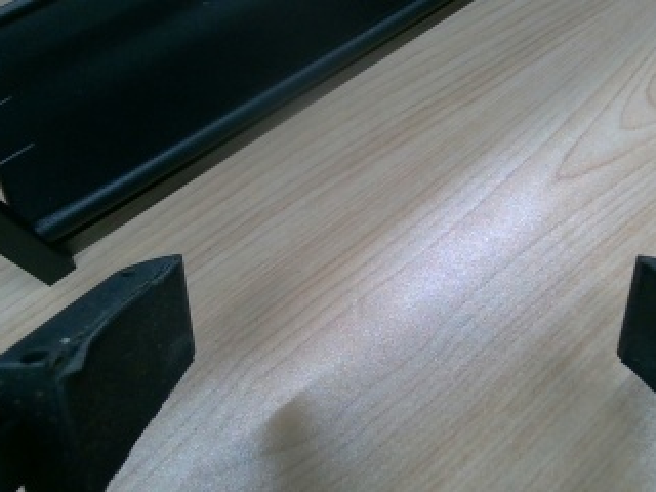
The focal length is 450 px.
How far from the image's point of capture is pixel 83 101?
252 millimetres

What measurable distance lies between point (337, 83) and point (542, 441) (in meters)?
0.198

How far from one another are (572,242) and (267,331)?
0.117 metres

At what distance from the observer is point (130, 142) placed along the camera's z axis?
22.2cm

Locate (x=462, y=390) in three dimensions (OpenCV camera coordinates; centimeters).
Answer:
(4.2, 4.5, 13.7)

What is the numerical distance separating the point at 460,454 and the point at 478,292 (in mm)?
55

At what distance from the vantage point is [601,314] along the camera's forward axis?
141 millimetres

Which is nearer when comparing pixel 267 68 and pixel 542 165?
pixel 542 165

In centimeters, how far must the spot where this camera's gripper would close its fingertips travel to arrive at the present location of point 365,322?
5.0

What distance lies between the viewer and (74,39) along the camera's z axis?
299 mm

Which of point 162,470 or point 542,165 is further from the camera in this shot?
point 542,165

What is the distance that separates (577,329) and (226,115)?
0.178 meters

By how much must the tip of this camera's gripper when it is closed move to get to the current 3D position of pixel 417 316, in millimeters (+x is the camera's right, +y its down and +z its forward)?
(14, 17, 43)

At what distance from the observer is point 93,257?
20.5 cm

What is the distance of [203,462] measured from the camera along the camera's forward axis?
0.142m

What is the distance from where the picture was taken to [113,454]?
0.071 metres

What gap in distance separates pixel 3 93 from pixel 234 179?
0.168 m

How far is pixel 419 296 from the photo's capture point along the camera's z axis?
0.160 meters

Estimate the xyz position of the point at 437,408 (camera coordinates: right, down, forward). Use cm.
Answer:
(3.4, 5.0, 13.6)

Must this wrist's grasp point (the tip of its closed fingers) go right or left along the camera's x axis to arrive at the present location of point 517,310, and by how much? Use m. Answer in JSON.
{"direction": "right", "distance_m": 0.047}

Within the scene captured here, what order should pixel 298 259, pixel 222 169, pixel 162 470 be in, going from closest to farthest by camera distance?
1. pixel 162 470
2. pixel 298 259
3. pixel 222 169

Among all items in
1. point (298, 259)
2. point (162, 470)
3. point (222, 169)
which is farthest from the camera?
point (222, 169)

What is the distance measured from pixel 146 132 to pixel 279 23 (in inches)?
4.08

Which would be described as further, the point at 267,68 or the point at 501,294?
the point at 267,68

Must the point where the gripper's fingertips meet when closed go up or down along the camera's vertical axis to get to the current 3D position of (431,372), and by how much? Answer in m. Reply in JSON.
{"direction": "down", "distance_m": 0.033}

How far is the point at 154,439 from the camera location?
0.494 ft

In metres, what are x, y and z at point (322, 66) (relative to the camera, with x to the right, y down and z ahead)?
(-0.002, -0.094, 0.233)
